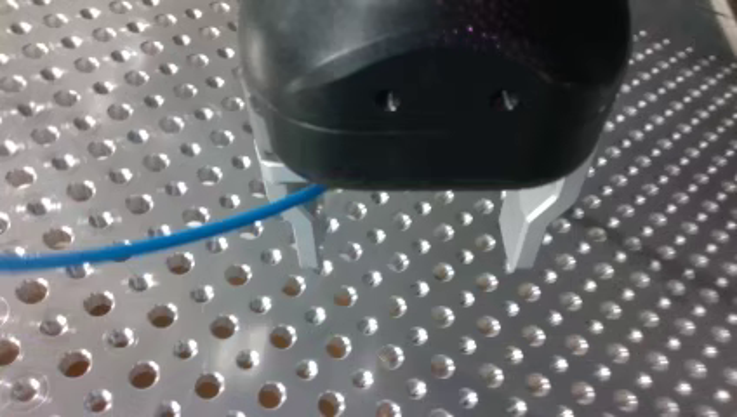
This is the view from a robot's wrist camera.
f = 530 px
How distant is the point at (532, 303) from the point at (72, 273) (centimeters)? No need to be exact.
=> Just about 17 cm.
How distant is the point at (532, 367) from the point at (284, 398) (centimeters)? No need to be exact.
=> Just about 10 cm.
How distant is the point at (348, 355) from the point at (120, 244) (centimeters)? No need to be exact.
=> Just about 9 cm.
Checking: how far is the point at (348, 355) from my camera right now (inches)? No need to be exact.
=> Somewhere near 7 in.
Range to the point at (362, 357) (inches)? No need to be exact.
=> About 7 in from the camera.
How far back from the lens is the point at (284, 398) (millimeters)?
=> Estimated at 170 mm.
